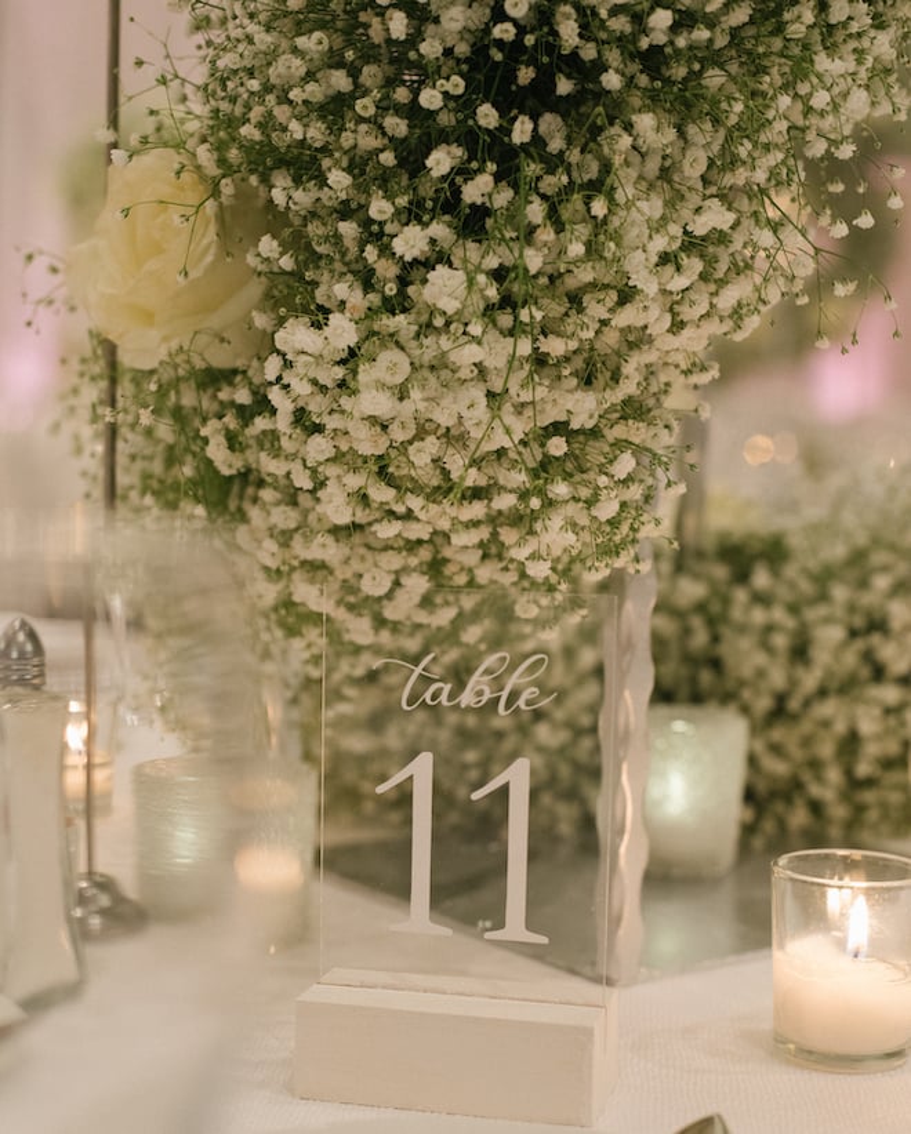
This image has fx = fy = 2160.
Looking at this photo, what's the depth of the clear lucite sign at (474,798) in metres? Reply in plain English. Somewhere near 0.860 m.
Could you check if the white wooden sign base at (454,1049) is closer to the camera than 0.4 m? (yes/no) No.
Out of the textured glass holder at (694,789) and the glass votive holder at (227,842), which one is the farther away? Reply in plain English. My answer is the textured glass holder.
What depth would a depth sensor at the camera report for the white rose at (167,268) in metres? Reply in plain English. 0.887 m, roughly.
